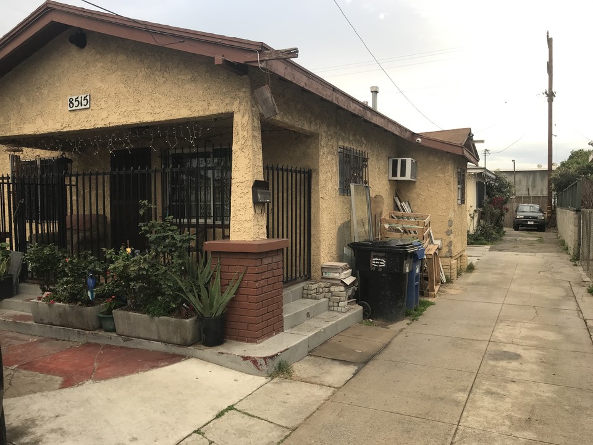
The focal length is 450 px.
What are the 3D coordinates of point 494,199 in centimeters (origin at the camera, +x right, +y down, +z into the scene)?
(976, -111, 2239)

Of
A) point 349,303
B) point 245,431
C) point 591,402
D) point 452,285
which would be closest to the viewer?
point 245,431

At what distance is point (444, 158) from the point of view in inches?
399

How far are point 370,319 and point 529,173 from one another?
37.0m

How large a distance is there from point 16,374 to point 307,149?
15.1ft

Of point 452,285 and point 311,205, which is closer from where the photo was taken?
point 311,205

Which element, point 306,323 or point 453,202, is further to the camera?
point 453,202

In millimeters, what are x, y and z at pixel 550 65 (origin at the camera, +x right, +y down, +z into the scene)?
(15213, -9372, 27188)

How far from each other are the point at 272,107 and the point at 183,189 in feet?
11.4

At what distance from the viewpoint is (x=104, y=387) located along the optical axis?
4191mm

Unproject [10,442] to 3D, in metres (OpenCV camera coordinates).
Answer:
(-2.06, 1.58, 3.26)

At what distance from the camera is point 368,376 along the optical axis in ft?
15.5

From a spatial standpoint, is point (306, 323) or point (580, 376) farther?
point (306, 323)

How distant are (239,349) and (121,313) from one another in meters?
1.59

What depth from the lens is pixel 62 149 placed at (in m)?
8.57

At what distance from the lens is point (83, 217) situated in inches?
280

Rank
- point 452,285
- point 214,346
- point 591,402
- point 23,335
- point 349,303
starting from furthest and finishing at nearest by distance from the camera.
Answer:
point 452,285 > point 349,303 > point 23,335 > point 214,346 > point 591,402

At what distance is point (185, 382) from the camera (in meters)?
4.34

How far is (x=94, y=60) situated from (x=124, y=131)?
1.31 metres

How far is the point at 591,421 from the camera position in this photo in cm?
375

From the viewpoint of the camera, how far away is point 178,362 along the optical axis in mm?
4832

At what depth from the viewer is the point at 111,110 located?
6.12m

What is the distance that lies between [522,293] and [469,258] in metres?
5.47
